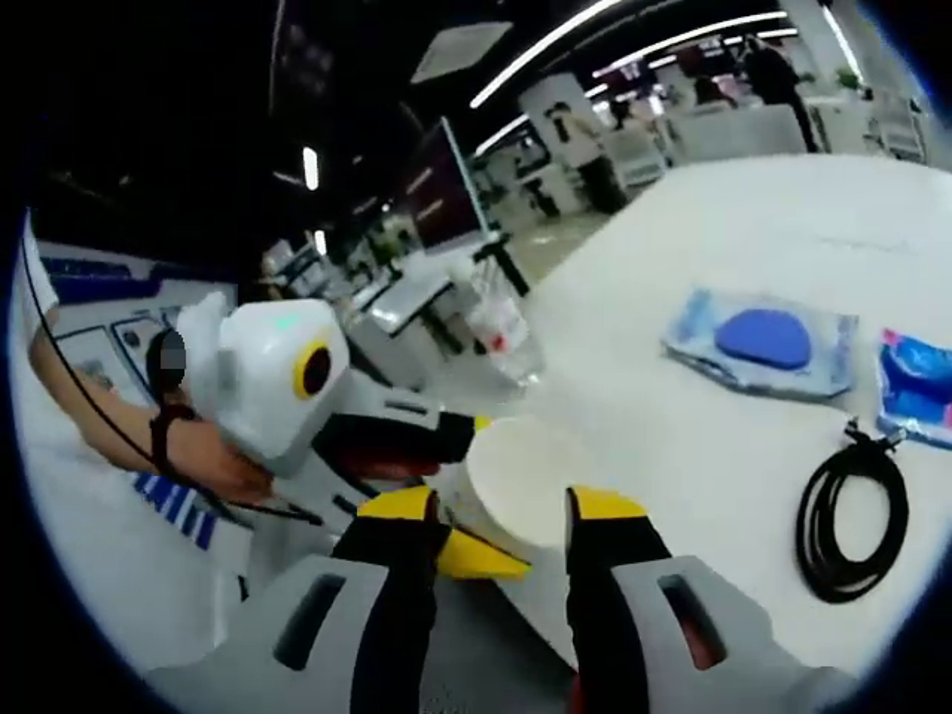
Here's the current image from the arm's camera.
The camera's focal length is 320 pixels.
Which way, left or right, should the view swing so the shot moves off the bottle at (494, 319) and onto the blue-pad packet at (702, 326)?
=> right
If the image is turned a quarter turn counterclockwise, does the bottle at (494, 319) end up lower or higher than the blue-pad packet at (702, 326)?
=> lower
